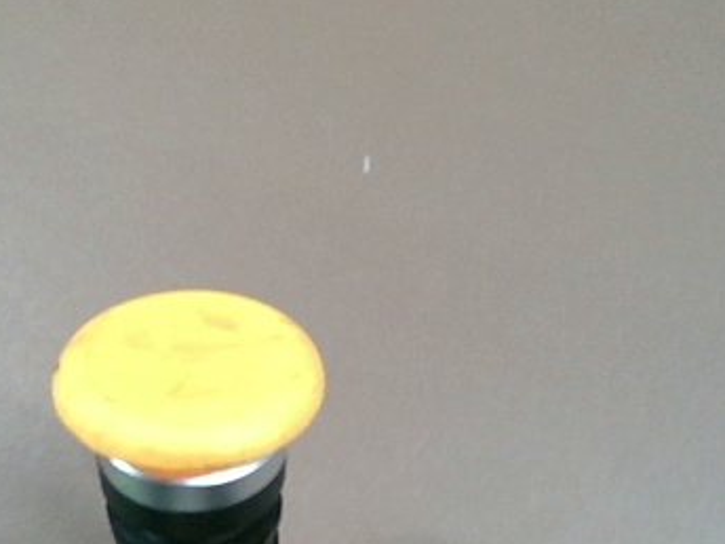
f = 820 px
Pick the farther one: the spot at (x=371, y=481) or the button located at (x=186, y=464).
the spot at (x=371, y=481)

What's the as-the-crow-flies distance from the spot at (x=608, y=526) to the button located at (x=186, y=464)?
roughly 16.5 centimeters

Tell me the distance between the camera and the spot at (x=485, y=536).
roughly 22.6 centimeters

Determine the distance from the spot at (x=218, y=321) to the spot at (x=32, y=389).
roughly 14.8 centimeters

